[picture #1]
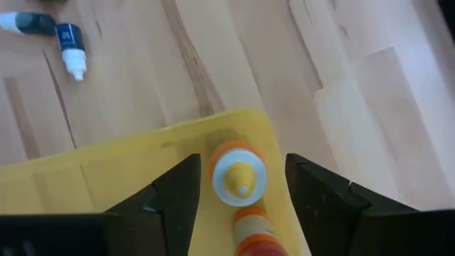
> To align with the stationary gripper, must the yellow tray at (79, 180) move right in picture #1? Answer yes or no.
yes
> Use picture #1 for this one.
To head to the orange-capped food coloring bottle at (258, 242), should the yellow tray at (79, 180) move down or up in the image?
down
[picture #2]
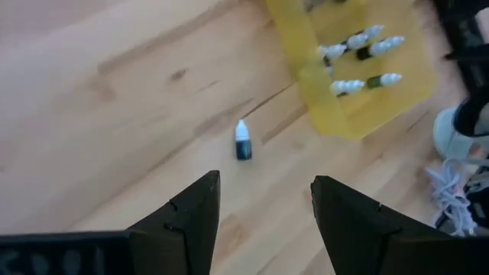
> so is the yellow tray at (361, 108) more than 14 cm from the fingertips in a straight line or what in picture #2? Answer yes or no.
yes
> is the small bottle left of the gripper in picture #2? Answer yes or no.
no
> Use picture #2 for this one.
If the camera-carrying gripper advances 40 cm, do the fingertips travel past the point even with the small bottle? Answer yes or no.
yes
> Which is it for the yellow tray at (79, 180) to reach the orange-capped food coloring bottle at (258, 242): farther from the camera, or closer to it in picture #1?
closer
